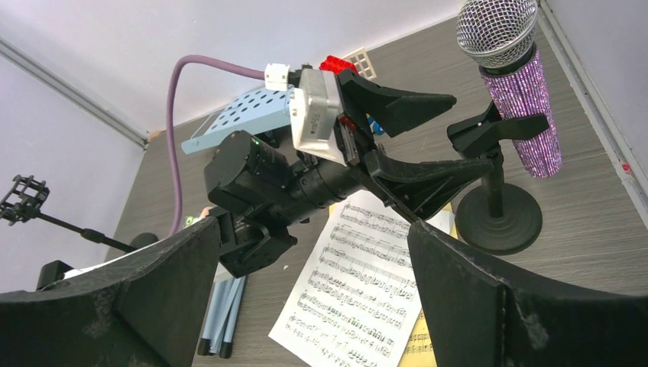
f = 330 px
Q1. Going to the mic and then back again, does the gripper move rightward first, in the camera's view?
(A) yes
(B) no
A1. (A)

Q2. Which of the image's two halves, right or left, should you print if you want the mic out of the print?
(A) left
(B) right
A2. (A)

